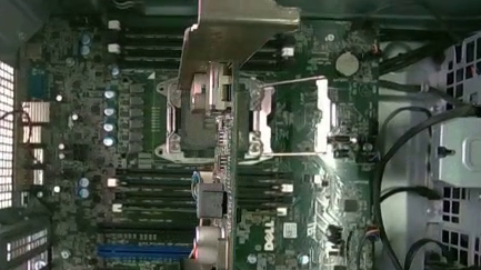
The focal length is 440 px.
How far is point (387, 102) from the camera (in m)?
0.388
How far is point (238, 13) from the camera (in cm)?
10.4
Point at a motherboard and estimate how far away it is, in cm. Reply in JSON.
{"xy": [127, 161], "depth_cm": 38.6}
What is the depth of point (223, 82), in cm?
13.4
